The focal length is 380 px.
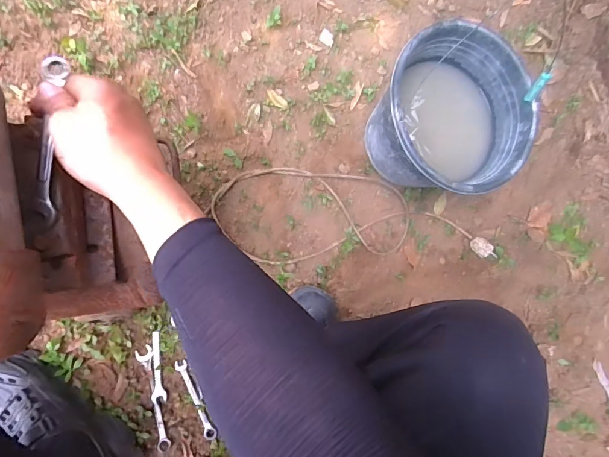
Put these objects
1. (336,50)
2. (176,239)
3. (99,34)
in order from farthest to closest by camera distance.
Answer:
(336,50) → (99,34) → (176,239)

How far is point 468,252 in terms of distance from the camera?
32.24 inches

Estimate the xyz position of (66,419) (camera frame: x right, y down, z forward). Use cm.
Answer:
(-35.2, 28.2, 56.7)

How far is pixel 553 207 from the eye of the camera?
0.855m

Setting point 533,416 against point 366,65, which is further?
point 366,65

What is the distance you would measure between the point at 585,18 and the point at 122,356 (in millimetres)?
1184

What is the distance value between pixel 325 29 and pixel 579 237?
0.720 metres

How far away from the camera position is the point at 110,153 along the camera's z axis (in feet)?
0.945

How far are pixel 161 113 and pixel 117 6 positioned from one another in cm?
20.5

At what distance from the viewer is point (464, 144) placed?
775 mm

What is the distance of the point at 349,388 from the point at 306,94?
2.113ft

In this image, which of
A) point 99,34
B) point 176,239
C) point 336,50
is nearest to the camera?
point 176,239

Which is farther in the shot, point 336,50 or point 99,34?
point 336,50

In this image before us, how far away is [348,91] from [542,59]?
1.445 feet

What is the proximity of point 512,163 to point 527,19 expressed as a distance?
0.435m

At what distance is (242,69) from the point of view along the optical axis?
0.746 metres

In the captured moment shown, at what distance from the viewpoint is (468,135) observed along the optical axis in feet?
2.521

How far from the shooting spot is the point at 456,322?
33.2 centimetres

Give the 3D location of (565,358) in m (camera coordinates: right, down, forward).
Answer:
(0.581, 0.290, 0.856)

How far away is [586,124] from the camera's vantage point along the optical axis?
0.855 meters

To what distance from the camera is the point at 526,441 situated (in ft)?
1.050

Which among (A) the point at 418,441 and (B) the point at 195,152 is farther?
(B) the point at 195,152

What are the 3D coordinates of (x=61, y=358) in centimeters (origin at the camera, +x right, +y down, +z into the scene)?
(-40.5, 21.7, 64.1)
